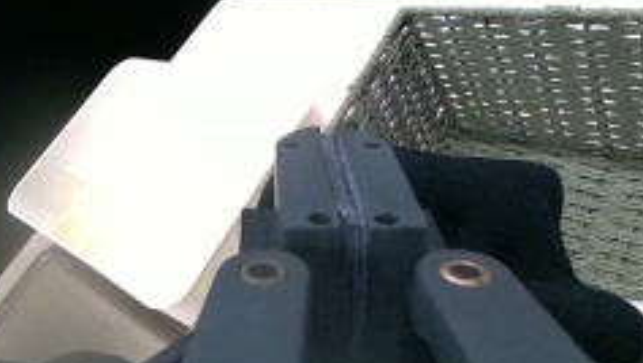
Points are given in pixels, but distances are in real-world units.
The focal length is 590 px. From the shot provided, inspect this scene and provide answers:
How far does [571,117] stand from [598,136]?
2.0 centimetres

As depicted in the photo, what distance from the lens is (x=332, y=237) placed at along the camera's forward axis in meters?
0.083

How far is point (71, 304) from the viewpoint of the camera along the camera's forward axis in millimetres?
534

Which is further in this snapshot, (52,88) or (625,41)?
(52,88)

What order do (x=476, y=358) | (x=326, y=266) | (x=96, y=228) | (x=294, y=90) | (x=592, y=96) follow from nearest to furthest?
(x=476, y=358) → (x=326, y=266) → (x=592, y=96) → (x=294, y=90) → (x=96, y=228)

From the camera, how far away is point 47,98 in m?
1.363

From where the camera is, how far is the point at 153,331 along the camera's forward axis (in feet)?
1.543

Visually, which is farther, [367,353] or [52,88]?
[52,88]

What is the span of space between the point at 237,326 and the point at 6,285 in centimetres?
63.9

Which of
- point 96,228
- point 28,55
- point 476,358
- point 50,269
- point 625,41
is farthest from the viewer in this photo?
point 28,55

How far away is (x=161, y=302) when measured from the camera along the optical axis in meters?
0.380

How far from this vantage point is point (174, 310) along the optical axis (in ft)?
1.257

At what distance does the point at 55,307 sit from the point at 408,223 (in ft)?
1.779

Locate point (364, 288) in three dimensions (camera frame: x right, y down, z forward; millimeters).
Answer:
(6, 15, 84)

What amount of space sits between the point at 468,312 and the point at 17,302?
0.614m

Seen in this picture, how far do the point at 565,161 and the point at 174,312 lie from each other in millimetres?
270

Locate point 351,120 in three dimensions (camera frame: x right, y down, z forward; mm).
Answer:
(17, -37, 354)

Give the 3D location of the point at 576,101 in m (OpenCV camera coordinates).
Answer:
(0.150, -0.048, 0.359)

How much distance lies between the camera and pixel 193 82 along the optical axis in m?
0.546

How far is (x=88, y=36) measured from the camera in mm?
1411

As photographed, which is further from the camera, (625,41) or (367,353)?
(625,41)

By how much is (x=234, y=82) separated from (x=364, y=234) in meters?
0.442

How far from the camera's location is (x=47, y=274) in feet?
1.897
